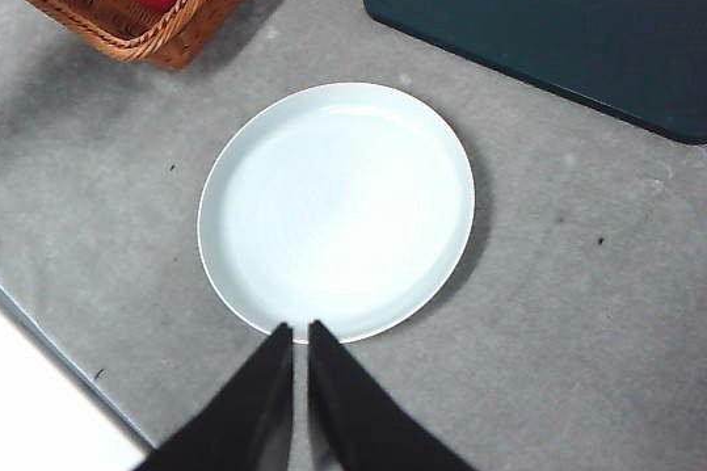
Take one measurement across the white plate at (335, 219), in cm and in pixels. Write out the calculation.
True size ≈ 18.5 cm
Edges: (200, 212), (472, 212)
Apparent size = 472 - 200 = 272 px
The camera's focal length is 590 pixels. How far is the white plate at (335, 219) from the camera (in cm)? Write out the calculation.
Depth = focal length × true size / apparent size = 590 × 18.5 / 272 = 40.1 cm
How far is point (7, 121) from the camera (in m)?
0.543
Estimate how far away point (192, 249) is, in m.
0.426
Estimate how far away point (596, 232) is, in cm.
34.6
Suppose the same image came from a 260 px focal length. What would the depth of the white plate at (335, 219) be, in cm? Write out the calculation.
Depth = focal length × true size / apparent size = 260 × 18.5 / 272 = 17.7 cm
